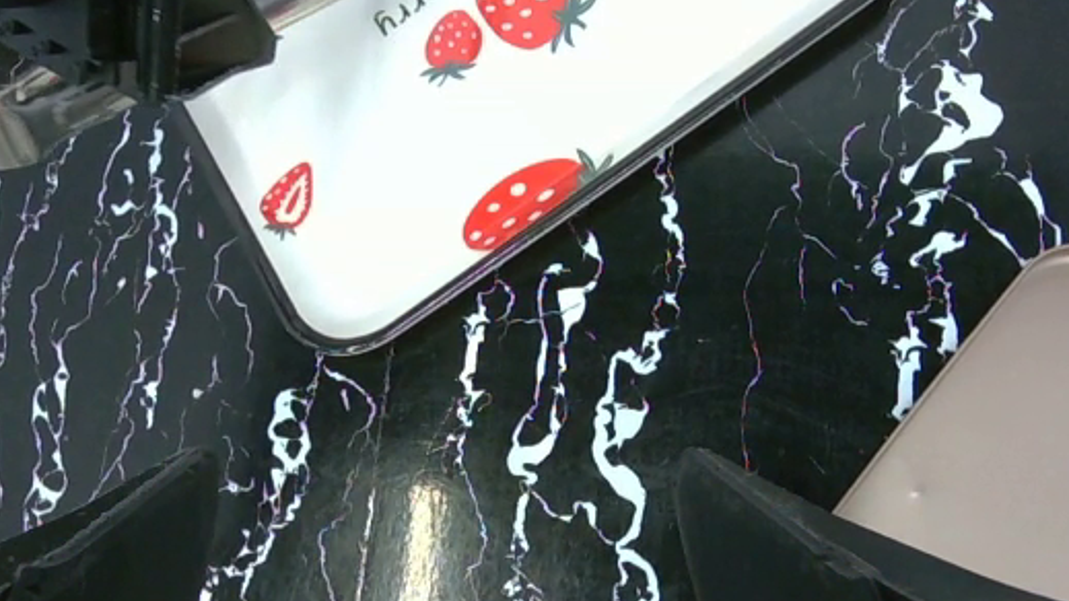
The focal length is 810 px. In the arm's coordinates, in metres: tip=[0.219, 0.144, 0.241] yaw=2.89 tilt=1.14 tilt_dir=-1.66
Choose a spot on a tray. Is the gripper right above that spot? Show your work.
Tray: pixel (369, 171)
Where the gripper would land: (627, 523)
Gap right in the image ≈ -0.123 m
Gap up in the image ≈ 0.187 m
Image right, in the arm's axes = (cos(yaw), sin(yaw)) = (cos(2.89), sin(2.89)) = (-0.969, 0.249)
Image up, in the arm's axes = (-sin(yaw), cos(yaw)) = (-0.249, -0.969)
Move = gap right × image right + gap up × image up = -0.123 × (-0.969, 0.249) + 0.187 × (-0.249, -0.969) = (0.073, -0.212) m
Goal = tip + move = (0.219, 0.144) + (0.073, -0.212) = (0.292, -0.068) m
Length of the move = √(0.073² + (-0.212)²) = 0.224 m
Lined up (within 0.02 m)? 0.224 ≥ 0.02, so no
